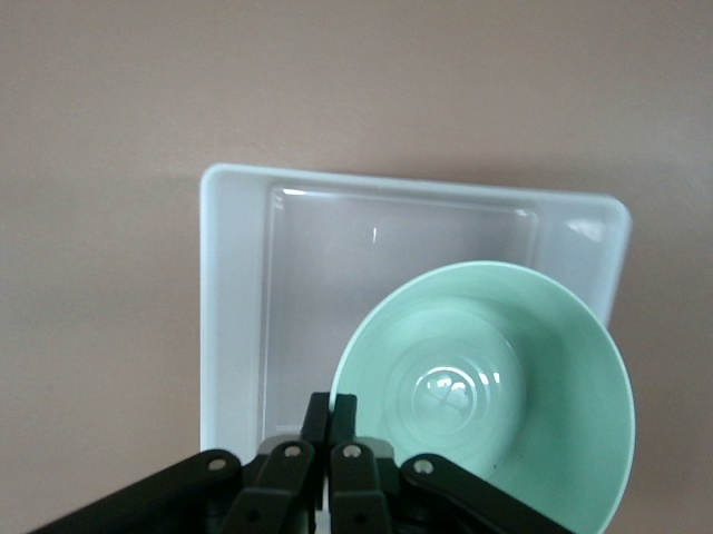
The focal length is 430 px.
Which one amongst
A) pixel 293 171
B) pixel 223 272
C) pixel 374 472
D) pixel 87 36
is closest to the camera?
pixel 374 472

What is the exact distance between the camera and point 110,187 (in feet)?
1.161

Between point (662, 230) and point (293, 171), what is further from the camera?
point (662, 230)

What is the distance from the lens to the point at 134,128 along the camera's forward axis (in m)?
0.343

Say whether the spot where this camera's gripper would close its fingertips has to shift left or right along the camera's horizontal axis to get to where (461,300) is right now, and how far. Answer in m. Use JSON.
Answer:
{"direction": "right", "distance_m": 0.060}

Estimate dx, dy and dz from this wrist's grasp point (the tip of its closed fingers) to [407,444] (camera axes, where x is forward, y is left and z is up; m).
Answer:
(0.057, -0.035, -0.027)

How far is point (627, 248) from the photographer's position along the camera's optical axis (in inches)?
13.26

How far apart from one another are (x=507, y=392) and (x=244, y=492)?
0.541 feet

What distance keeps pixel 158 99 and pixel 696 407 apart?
0.507m

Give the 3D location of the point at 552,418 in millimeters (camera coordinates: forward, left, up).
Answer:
(207, -93, -71)

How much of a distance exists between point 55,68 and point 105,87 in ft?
0.137

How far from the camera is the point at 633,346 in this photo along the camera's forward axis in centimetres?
35.2

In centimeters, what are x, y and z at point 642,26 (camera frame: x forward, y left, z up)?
(30.6, -20.2, 17.6)

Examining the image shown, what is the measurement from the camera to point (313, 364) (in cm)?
37.4

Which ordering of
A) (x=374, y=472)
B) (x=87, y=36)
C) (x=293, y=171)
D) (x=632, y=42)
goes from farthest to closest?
(x=87, y=36) → (x=632, y=42) → (x=293, y=171) → (x=374, y=472)

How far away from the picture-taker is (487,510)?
0.307ft

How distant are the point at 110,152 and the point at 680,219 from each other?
0.453 meters

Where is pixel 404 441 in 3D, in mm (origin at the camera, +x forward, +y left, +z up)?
(222, -23, -87)

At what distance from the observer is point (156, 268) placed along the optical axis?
36.5 cm

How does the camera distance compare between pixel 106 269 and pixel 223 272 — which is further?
pixel 106 269

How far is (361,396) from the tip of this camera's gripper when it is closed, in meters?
0.048

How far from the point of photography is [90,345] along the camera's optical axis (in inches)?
15.09

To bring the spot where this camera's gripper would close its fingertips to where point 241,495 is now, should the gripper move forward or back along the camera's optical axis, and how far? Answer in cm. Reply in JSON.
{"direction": "back", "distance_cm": 7.2}

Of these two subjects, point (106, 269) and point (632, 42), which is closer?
point (632, 42)

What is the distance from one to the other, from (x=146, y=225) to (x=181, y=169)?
0.056 metres

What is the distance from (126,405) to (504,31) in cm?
44.5

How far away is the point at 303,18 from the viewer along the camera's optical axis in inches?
12.58
